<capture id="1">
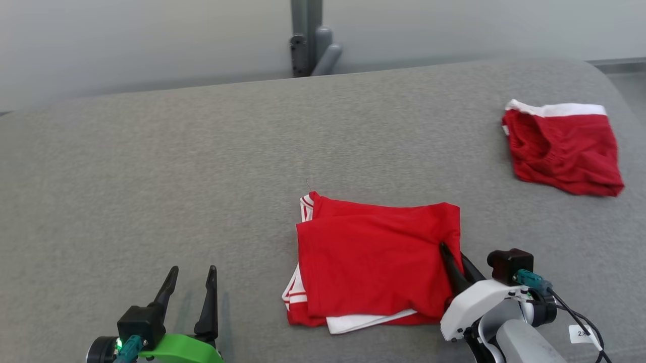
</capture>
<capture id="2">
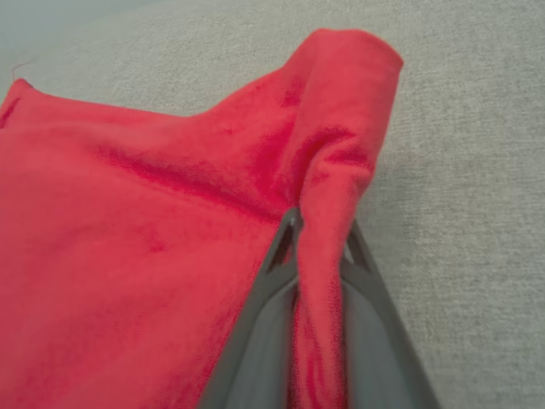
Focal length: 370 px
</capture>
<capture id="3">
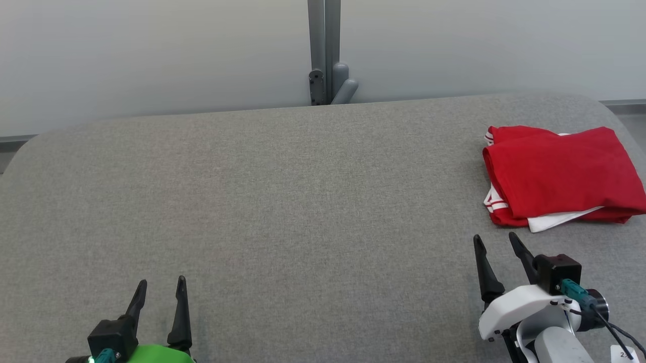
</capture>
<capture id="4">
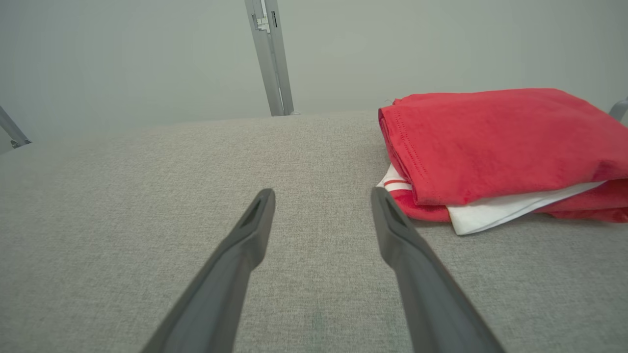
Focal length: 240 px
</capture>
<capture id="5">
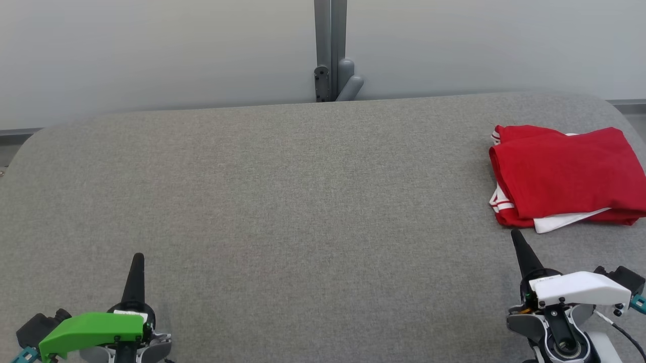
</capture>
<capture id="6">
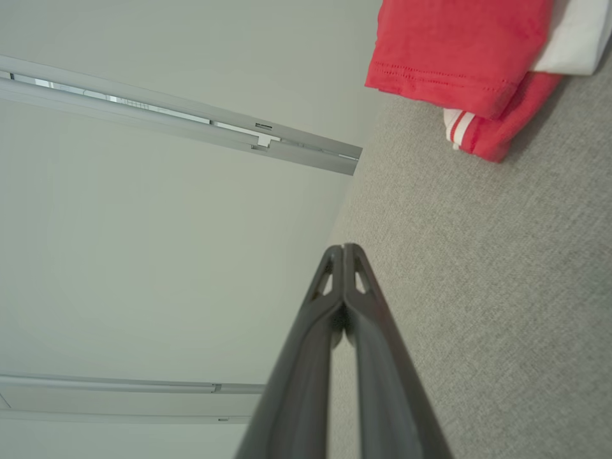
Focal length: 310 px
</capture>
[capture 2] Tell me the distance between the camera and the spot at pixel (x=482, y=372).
About 100 mm.

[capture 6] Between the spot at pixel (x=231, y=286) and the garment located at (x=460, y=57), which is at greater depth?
the spot at pixel (x=231, y=286)

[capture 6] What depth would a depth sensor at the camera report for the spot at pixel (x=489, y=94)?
Around 140 mm.

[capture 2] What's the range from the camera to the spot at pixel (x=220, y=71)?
Looks like 223 mm.

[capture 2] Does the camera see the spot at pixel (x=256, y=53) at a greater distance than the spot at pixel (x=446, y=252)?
Yes.

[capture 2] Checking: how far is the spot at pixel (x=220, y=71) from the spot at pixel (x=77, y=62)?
Close to 157 mm.

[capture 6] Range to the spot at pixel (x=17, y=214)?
The depth is 722 mm.

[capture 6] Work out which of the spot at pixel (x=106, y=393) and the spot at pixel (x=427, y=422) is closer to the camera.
The spot at pixel (x=427, y=422) is in front.

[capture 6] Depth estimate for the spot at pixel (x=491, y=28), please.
The camera is 138 mm from the spot at pixel (x=491, y=28).

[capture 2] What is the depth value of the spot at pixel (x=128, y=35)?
I'd say 315 mm.

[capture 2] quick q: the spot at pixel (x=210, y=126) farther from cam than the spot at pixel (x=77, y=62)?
No.

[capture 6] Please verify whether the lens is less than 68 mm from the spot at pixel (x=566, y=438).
No.

